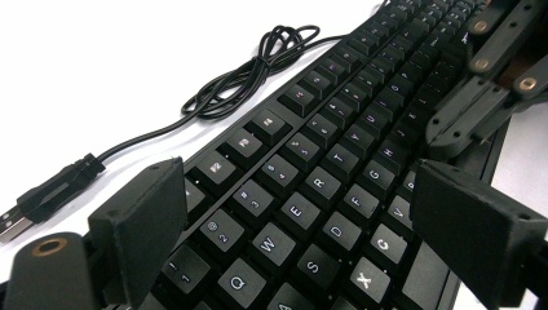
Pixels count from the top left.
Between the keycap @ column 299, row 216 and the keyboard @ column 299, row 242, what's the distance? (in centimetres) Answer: 1.1 cm
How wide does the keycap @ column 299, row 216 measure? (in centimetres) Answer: 1.7 cm
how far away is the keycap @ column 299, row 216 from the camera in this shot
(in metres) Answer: 0.121 m
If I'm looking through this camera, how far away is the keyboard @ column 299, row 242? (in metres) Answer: 0.118 m
